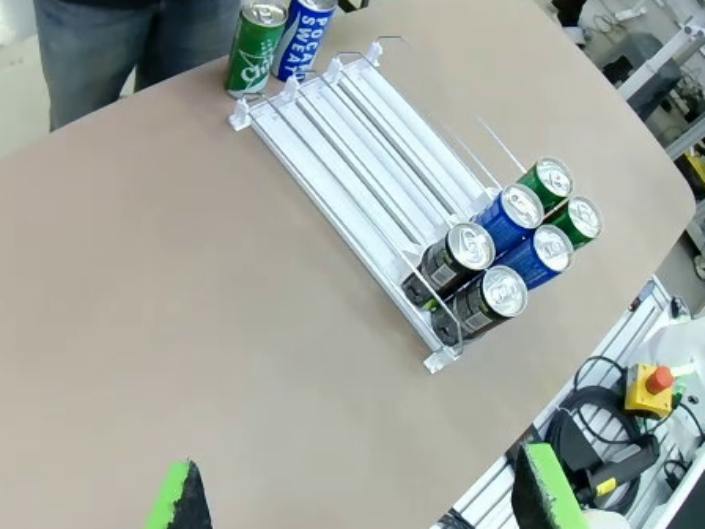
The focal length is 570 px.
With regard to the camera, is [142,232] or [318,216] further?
[318,216]

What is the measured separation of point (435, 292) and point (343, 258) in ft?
0.371

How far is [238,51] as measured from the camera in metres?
0.608

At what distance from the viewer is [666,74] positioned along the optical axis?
7.244ft

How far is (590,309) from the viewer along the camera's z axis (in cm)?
74.4

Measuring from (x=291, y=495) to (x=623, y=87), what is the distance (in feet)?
7.318

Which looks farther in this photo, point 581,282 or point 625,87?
point 625,87

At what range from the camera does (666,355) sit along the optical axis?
0.910m

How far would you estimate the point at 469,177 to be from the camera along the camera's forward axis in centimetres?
74.9

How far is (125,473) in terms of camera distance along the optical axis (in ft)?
1.560

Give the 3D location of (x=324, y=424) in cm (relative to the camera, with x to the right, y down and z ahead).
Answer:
(-2.7, 16.1, 55.9)

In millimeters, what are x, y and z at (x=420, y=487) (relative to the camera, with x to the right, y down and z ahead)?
(74, 233, 566)

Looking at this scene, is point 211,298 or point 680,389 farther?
point 680,389

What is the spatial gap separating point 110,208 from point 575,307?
0.594m

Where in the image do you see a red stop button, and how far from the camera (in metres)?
(653,383), 0.814 metres

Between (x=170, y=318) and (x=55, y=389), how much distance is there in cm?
13.5

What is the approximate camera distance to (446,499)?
57.0 cm

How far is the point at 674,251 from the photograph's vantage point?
225.9 centimetres
